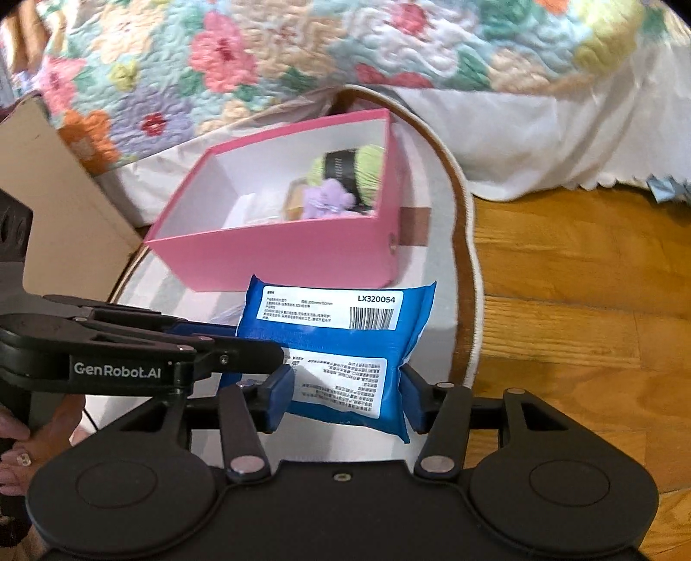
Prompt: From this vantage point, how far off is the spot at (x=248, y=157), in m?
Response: about 0.438 m

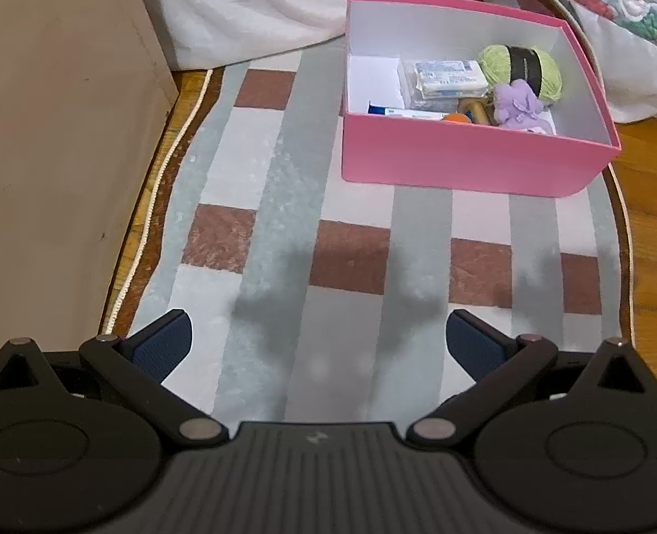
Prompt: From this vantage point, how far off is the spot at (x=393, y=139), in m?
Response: about 0.325 m

